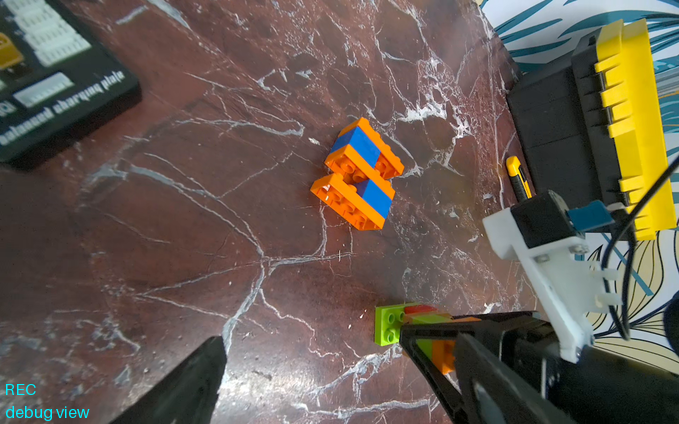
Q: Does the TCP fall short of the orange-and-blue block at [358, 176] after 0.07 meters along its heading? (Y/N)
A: Y
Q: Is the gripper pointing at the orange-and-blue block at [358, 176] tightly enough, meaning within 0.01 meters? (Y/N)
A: N
